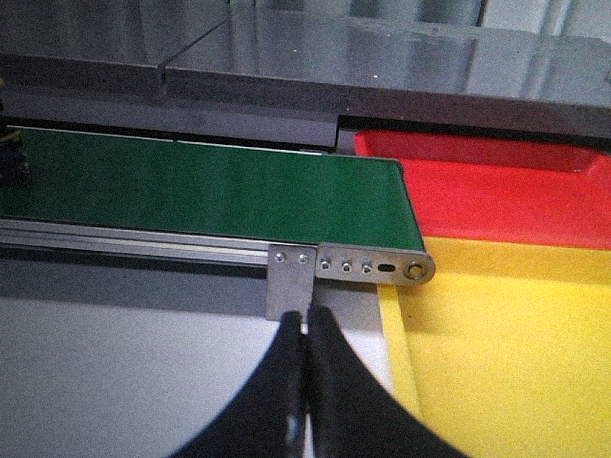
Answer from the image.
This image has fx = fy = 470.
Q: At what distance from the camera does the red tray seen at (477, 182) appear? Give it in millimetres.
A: 576 mm
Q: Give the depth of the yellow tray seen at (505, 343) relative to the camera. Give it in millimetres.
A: 344 mm
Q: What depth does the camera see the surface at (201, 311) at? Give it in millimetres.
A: 356 mm
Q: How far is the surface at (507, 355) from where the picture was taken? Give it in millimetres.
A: 334 mm
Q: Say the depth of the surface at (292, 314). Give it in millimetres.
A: 108 mm
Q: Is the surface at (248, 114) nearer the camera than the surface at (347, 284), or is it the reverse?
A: The surface at (347, 284)
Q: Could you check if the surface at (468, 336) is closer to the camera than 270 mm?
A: Nope
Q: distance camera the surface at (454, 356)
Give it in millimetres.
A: 330 mm
